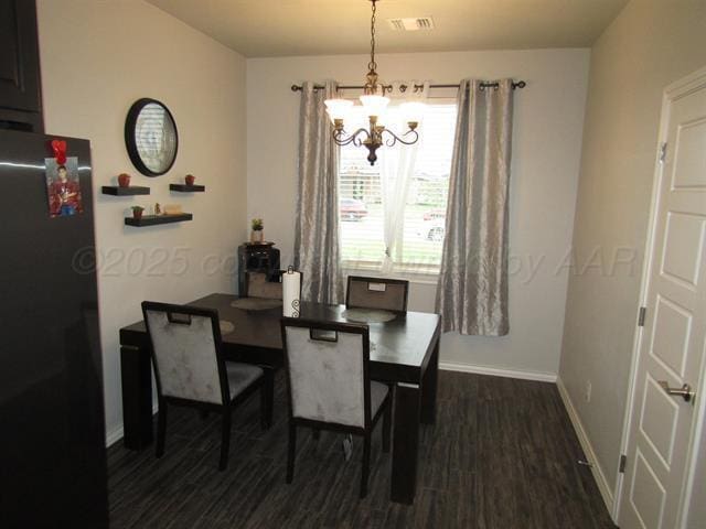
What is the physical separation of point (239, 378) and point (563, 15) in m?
3.12

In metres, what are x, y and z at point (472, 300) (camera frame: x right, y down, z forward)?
(1.05, 0.31, 4.31)

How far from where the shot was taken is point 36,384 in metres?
1.60

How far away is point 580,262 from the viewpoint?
3779mm

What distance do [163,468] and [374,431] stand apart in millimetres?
1360

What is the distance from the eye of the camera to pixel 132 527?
7.80 feet

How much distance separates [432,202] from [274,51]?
1.94 meters

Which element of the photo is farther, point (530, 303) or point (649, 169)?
point (530, 303)

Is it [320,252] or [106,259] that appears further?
[320,252]

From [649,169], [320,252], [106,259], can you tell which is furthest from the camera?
[320,252]

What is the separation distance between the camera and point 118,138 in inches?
120

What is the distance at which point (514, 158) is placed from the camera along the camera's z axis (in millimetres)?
4180

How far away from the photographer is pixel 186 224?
12.6 feet

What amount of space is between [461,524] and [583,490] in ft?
2.66

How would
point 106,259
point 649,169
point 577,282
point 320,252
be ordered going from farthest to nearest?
point 320,252 > point 577,282 > point 106,259 > point 649,169

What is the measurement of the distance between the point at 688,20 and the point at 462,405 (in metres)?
2.84

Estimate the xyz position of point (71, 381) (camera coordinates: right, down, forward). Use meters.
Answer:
(-1.00, 0.42, 1.74)

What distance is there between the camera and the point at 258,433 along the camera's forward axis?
327 centimetres

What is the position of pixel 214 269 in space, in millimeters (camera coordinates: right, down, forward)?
(-1211, 43, 4289)

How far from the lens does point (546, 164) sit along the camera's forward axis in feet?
13.5

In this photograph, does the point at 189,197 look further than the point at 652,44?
Yes

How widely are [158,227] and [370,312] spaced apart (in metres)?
1.61

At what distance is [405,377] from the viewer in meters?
2.53
